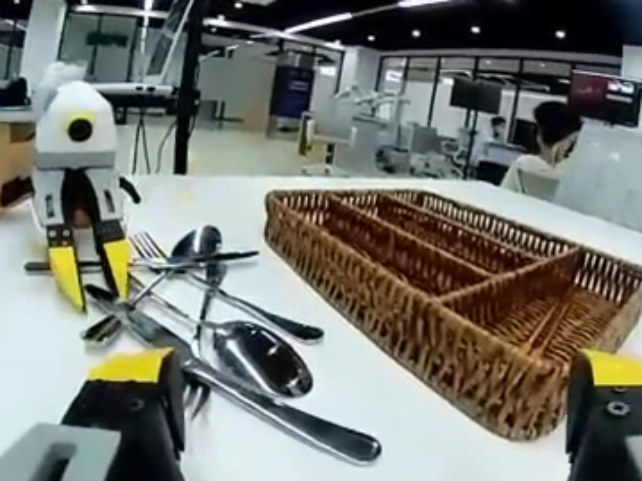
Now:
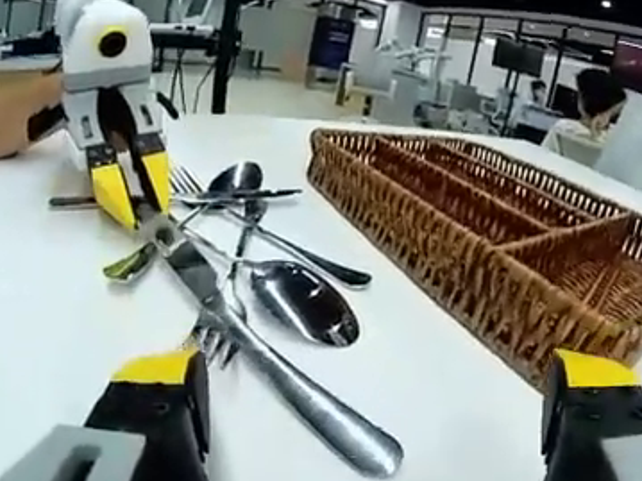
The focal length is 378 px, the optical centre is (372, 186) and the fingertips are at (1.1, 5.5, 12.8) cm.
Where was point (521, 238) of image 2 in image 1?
[463, 287]
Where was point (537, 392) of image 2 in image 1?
[481, 427]
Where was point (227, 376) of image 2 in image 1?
[197, 424]
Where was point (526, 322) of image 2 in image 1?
[465, 366]
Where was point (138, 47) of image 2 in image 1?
[103, 134]
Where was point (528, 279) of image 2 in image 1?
[462, 328]
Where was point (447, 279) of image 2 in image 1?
[393, 330]
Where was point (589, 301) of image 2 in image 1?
[535, 338]
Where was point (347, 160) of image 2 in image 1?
[299, 221]
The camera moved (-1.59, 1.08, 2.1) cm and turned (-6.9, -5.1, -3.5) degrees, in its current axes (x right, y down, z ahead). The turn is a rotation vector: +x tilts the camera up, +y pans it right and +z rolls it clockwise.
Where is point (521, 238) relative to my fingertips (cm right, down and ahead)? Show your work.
In image 1: (463, 287)
Lens distortion: too large to triangulate
Estimated depth ≈ 27.1 cm
Right of the camera ≈ 11.4 cm
Down from the camera ≈ 4.0 cm
Offset = (right, down, depth) - fingertips = (11.4, 4.0, 27.1) - (1.1, 5.5, 12.8) = (10.3, -1.5, 14.3) cm
Is that point where the fingertips would close? no
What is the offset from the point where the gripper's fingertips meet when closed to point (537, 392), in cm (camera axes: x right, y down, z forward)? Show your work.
In image 1: (481, 427)
Lens distortion: too large to triangulate
Estimated depth ≈ 16.5 cm
Right of the camera ≈ 8.8 cm
Down from the camera ≈ 11.0 cm
Offset = (right, down, depth) - fingertips = (8.8, 11.0, 16.5) - (1.1, 5.5, 12.8) = (7.7, 5.5, 3.7) cm
Is that point where the fingertips would close? no
